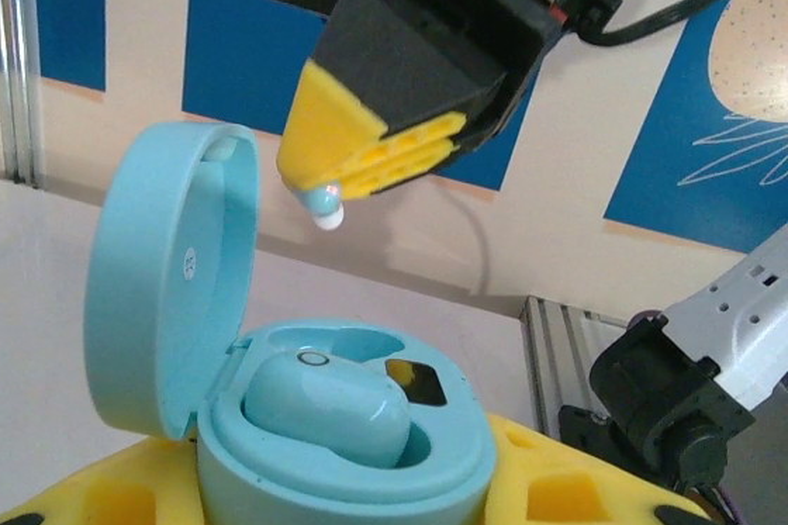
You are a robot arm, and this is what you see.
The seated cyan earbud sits 0.065m from the camera.
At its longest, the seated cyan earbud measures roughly 0.021m.
